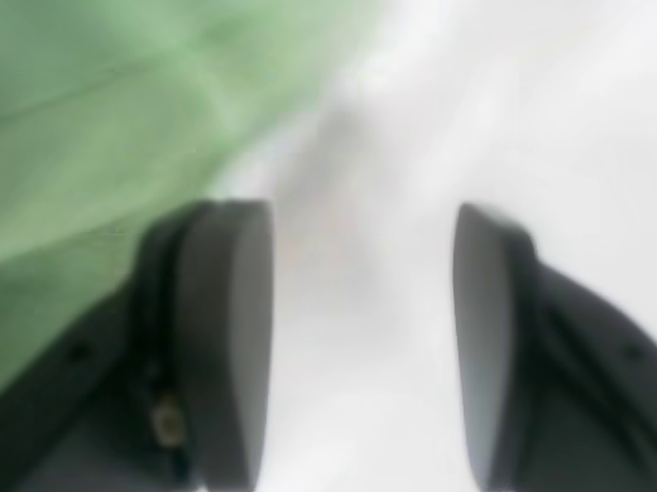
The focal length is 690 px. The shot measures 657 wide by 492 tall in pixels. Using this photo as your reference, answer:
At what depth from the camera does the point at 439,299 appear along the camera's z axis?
0.575ft

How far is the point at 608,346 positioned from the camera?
7.5 cm

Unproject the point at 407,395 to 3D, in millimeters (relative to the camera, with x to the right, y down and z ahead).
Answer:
(20, 38, 173)

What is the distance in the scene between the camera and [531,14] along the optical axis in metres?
0.18

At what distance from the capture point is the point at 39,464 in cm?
6.5

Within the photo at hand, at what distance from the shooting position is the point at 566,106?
182 mm

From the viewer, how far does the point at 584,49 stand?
0.18 metres

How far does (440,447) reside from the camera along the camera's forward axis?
17.2 centimetres

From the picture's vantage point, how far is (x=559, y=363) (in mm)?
76

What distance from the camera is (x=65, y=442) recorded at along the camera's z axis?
0.07 meters
